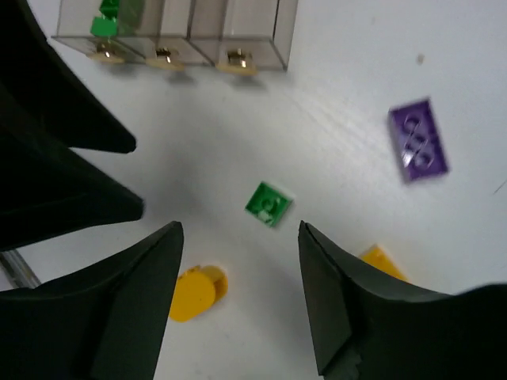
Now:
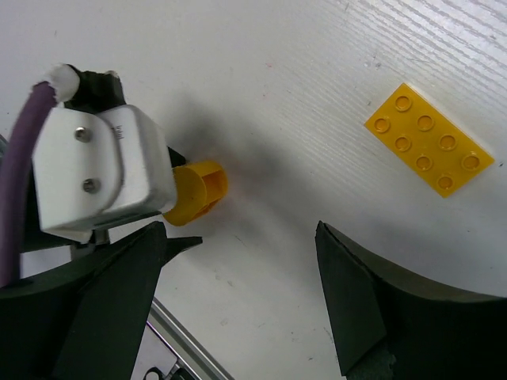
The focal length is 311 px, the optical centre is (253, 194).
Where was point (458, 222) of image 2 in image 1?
hidden
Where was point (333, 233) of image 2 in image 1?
on the gripper
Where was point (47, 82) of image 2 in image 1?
moved
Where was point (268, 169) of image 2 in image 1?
[266, 281]
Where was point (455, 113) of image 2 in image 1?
[404, 268]
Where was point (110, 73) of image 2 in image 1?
moved
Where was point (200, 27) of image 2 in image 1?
[228, 165]
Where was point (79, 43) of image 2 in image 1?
hidden
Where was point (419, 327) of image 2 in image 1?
on the gripper
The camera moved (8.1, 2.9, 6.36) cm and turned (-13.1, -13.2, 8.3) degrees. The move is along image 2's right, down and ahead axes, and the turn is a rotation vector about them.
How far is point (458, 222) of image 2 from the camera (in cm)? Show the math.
In image 1: hidden, so can't triangulate
Depth by eye ≈ 19.2 cm
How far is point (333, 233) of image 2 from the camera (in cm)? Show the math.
In image 1: it moves with the camera, so can't triangulate
Depth by eye ≈ 12.6 cm
